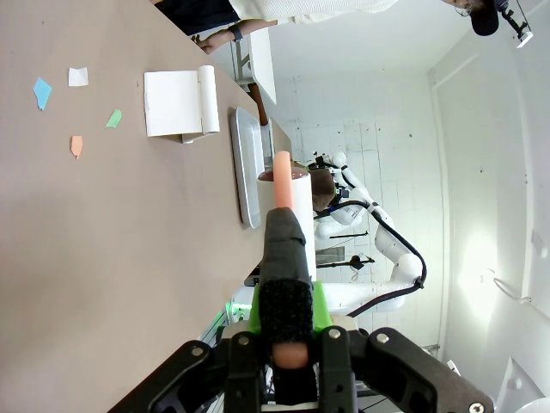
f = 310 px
How far away from the viewer does the point at (330, 40) sit? Answer in feet. Digits only.
9.8
So how far is the point at (330, 40) from the point at (433, 259)? Answer in feet. Digits only.
9.9
What distance is the point at (368, 122) from the camera at? Answer in feet. Digits only.
12.7
Given the point at (433, 259) and the point at (501, 363), return the one farther from the camera.
point at (433, 259)
Compare the depth of the point at (132, 185) and the point at (76, 78); which is closer to the camera?
point at (76, 78)
Please verify whether the lens is less than 0.1 ft from the point at (423, 396).
No
